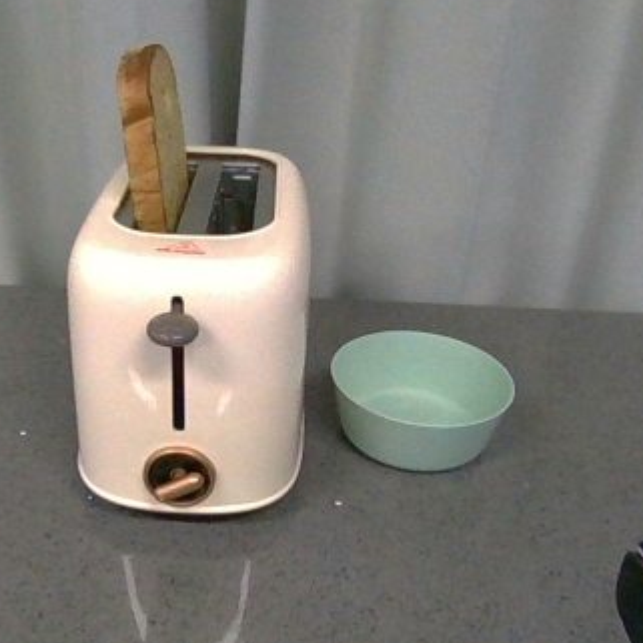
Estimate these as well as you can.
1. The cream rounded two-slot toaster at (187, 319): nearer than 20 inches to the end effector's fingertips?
Yes
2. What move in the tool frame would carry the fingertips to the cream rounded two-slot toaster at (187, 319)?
Left: 1.0 inches, down: 3.4 inches and forward: 10.4 inches
